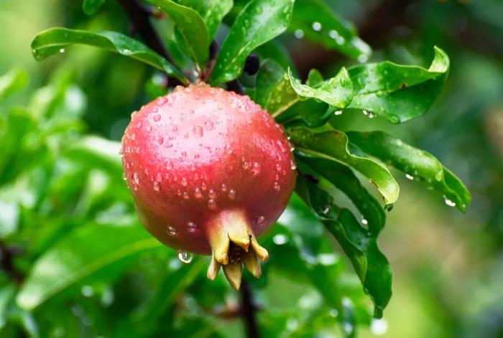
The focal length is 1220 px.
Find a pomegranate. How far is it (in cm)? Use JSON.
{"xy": [208, 175], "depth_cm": 45.0}
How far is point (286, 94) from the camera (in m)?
0.510
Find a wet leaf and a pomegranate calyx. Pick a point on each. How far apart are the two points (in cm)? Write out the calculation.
Wet leaf: pixel (99, 40), depth ≈ 51.3 cm
Pomegranate calyx: pixel (233, 247), depth ≈ 46.3 cm
Difference across the image ≈ 10.2 cm
Depth difference = 51.3 - 46.3 = 5.0 cm
Straight-line distance = √(difference across the image² + depth difference²) = √(10.2² + 5.0²) = 11.4 cm
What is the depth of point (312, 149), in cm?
50.9
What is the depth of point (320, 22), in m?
0.651
